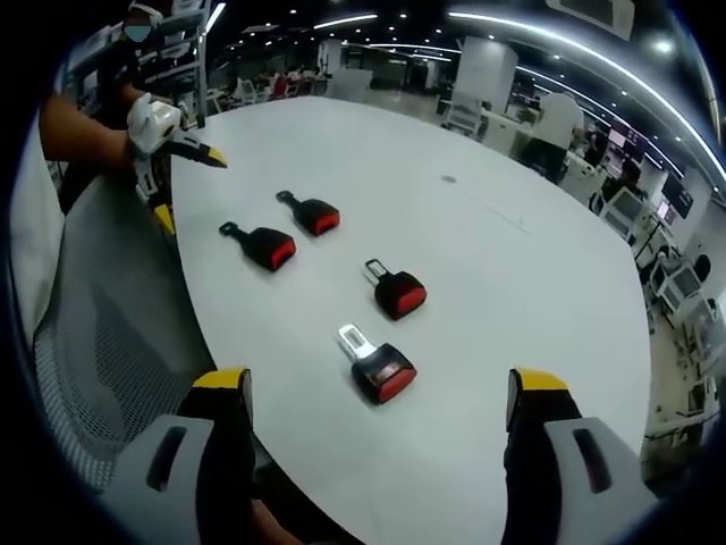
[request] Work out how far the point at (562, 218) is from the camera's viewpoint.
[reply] Roughly 65.0 cm.
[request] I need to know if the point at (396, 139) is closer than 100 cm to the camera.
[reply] Yes.
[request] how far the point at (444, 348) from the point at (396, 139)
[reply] Just about 78.8 cm.
